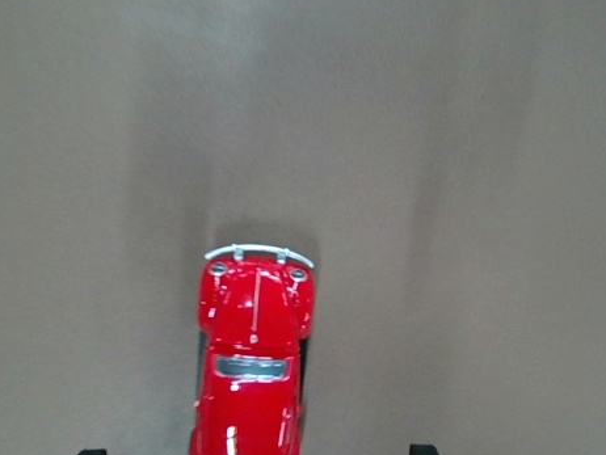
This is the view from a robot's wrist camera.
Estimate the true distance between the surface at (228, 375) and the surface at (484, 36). 16.6 centimeters
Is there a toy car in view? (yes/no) yes
